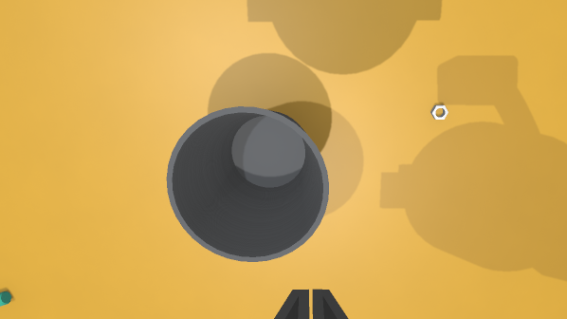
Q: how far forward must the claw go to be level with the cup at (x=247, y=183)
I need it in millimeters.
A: 180 mm
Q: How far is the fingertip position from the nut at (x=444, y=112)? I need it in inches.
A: 8.1 in
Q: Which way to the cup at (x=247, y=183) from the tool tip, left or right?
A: Left
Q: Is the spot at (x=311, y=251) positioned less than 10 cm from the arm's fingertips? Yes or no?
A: No
